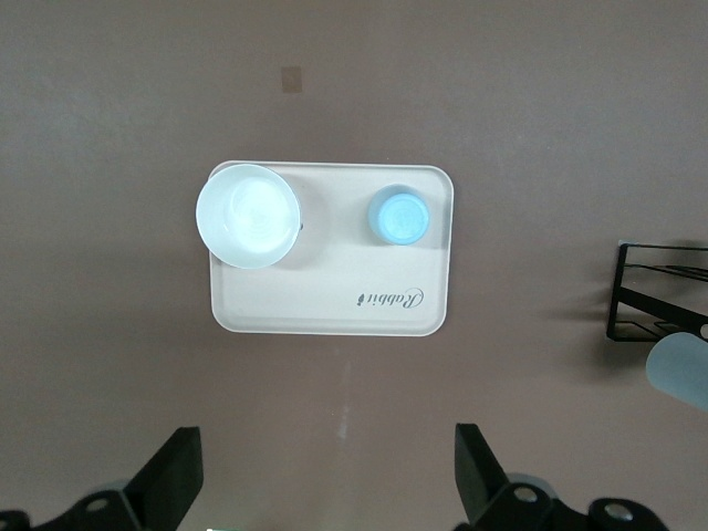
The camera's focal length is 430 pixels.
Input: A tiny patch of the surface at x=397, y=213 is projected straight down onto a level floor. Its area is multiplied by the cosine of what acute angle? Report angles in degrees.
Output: 2
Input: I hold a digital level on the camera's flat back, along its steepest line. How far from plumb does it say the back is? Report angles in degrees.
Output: 80
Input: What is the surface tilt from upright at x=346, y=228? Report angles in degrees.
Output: 90
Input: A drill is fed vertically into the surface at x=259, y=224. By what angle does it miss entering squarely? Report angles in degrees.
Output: 2
